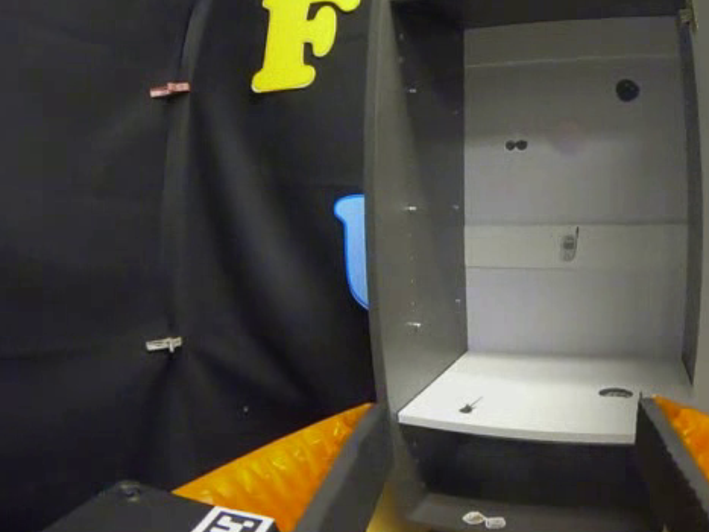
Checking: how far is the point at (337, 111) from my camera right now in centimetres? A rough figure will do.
108 cm
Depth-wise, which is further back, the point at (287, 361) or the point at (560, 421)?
The point at (287, 361)
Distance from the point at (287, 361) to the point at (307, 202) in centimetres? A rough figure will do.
46 cm
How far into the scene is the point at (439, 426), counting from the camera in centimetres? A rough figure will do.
57 cm
